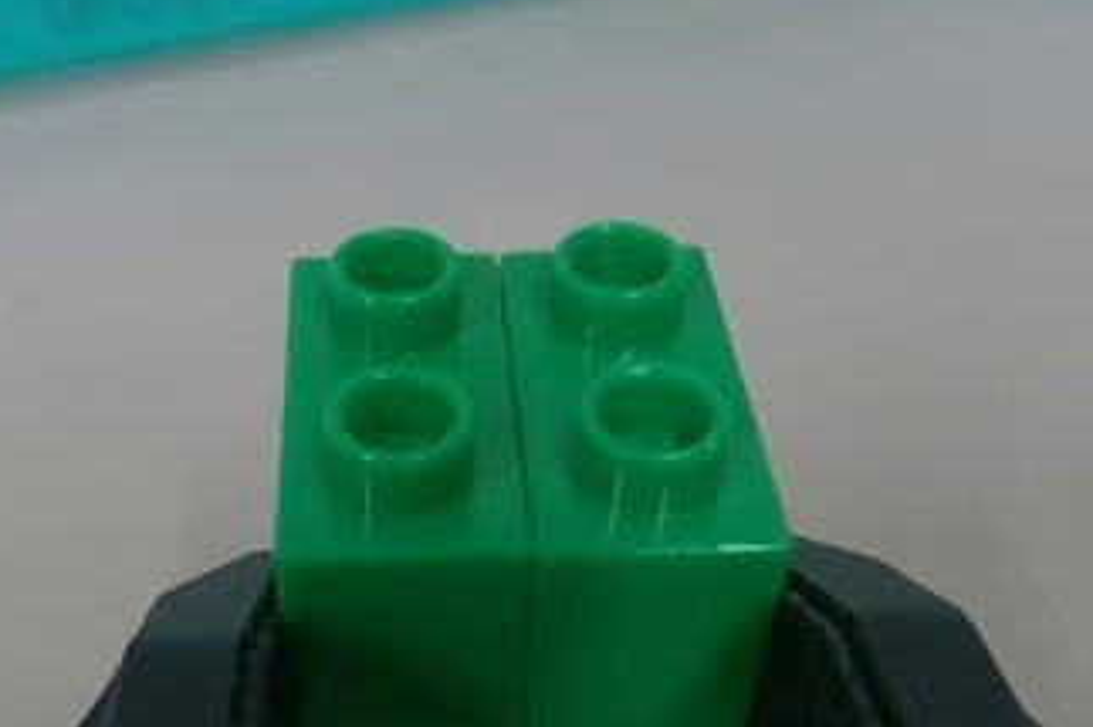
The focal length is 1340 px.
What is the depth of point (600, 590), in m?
0.08
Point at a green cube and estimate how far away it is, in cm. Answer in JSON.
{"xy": [539, 552], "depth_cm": 8.2}
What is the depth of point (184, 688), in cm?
7.6
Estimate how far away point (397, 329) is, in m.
0.09
